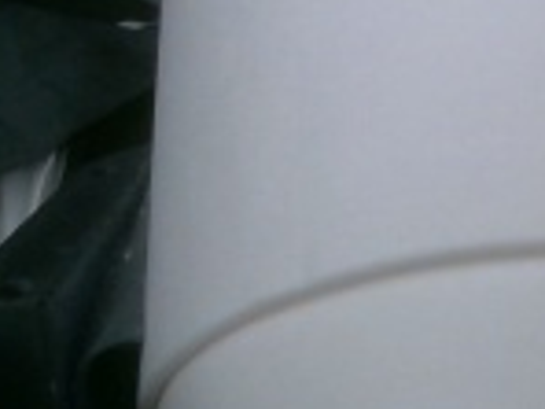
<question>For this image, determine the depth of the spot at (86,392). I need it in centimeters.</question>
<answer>7.2</answer>
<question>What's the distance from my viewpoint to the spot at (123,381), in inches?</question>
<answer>2.9</answer>
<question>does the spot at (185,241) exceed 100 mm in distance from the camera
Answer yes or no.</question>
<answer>No.</answer>
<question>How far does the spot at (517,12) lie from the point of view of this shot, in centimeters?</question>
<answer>6.0</answer>
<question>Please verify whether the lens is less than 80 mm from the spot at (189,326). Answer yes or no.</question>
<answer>Yes.</answer>
